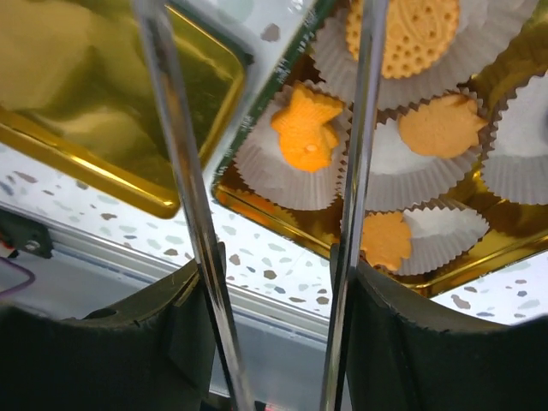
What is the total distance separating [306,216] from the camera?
23.0 cm

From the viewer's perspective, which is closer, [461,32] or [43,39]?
[461,32]

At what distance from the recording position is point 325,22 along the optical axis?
0.454 feet

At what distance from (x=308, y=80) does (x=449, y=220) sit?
12.5cm

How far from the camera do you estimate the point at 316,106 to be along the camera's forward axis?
17.3cm

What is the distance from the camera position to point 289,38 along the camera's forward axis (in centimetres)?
17.4

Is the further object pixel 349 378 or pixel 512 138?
pixel 512 138

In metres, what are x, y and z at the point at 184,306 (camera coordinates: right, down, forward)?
(-0.024, 0.024, 0.083)

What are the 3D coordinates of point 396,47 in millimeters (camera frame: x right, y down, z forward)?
(53, -74, 152)

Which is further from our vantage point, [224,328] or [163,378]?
[224,328]

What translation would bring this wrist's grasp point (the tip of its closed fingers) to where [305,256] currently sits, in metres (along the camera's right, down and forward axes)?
(0.025, 0.026, 0.173)

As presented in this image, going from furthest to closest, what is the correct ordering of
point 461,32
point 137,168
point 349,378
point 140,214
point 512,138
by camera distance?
1. point 140,214
2. point 137,168
3. point 512,138
4. point 461,32
5. point 349,378

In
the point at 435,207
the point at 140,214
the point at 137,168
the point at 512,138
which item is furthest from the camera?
the point at 140,214

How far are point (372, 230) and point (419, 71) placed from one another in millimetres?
106

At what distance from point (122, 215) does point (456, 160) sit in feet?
0.97

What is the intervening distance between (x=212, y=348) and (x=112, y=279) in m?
0.39

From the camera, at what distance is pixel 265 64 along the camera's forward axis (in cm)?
18.6

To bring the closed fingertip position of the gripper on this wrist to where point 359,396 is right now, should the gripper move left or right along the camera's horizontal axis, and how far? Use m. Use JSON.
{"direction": "right", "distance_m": 0.024}

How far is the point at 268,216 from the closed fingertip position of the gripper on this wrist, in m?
0.07

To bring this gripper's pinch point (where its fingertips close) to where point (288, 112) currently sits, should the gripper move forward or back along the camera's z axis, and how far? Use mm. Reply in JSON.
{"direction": "forward", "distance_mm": 28}

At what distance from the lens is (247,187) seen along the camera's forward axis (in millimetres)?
217

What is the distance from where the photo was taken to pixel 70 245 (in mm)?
402

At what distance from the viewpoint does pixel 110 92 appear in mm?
221

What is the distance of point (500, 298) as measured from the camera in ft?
1.02

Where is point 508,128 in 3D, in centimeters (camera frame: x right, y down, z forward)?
(11.2, -4.1, 16.4)

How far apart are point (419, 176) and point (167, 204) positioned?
0.675ft

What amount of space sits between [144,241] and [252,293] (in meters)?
0.14
